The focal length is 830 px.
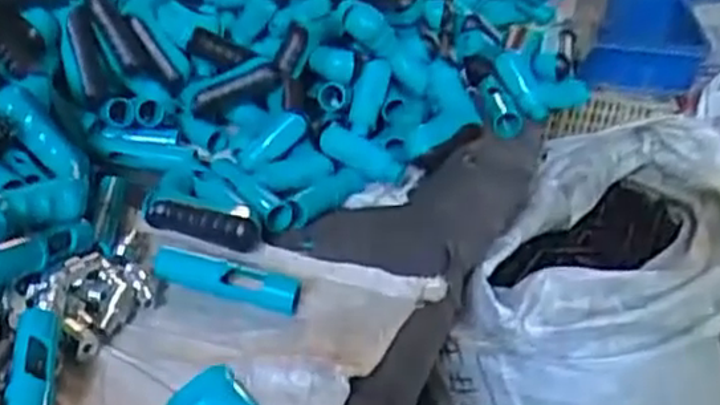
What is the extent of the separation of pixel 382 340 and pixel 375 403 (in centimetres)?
8.1

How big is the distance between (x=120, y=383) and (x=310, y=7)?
595 millimetres

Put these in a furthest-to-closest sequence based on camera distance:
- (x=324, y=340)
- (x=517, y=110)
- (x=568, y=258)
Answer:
(x=568, y=258), (x=517, y=110), (x=324, y=340)

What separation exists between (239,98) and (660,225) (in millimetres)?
581

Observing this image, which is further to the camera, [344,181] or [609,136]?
[609,136]

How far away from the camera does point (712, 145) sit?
1158 mm

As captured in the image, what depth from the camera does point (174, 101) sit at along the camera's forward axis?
0.928m

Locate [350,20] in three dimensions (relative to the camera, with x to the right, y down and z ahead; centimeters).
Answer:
(-1.5, -20.2, 94.7)

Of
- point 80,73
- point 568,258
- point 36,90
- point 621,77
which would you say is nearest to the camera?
point 36,90

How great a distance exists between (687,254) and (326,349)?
0.481m

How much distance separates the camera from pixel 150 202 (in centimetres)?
74.8

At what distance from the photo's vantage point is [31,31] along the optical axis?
2.710 feet

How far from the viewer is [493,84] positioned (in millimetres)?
1059

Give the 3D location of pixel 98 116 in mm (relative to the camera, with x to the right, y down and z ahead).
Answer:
(-286, -95, 878)

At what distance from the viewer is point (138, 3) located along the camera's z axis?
0.990m

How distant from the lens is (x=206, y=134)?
93.6 centimetres

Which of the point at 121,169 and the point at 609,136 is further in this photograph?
the point at 609,136

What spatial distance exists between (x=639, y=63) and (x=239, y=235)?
5.955 ft

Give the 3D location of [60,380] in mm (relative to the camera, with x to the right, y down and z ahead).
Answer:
(-207, 123, 546)

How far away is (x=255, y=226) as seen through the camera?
2.412 feet

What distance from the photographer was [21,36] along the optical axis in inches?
32.43

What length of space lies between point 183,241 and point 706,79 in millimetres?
1848
